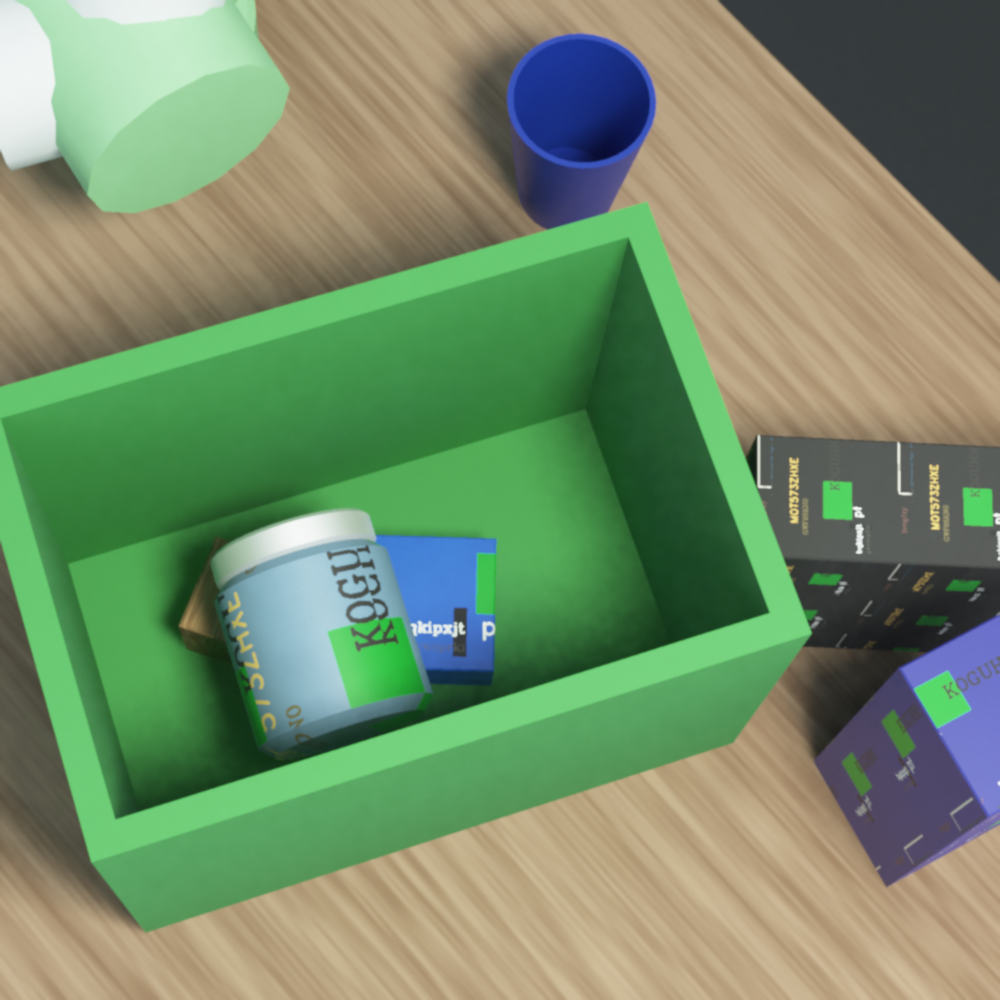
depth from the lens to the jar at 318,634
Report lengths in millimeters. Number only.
1025
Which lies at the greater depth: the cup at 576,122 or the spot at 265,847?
cup at 576,122
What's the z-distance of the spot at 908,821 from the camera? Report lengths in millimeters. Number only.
1049
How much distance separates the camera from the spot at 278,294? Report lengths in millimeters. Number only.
1213
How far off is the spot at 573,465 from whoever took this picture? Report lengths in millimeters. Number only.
1189
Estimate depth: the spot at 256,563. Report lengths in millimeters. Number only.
1040
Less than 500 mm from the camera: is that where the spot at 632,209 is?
no
